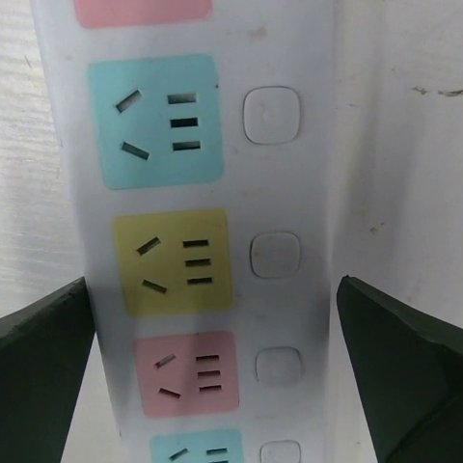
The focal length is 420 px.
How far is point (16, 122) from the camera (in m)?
0.139
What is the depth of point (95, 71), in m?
0.107
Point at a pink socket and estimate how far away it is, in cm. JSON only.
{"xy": [186, 362], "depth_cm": 13.6}
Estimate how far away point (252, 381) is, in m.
0.140
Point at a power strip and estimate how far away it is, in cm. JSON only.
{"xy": [192, 86], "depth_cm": 10.8}
